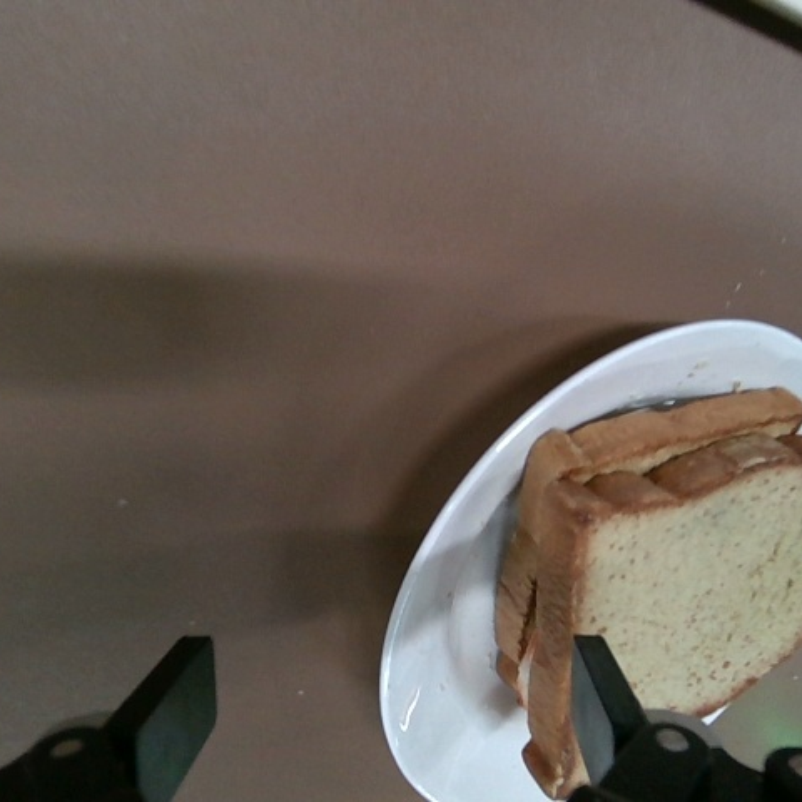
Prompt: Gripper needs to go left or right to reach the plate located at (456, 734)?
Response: right

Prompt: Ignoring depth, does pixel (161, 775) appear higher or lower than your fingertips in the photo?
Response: lower

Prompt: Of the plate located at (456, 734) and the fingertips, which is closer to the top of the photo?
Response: the fingertips

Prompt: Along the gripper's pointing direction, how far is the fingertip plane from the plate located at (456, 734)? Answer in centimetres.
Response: 7.9 cm

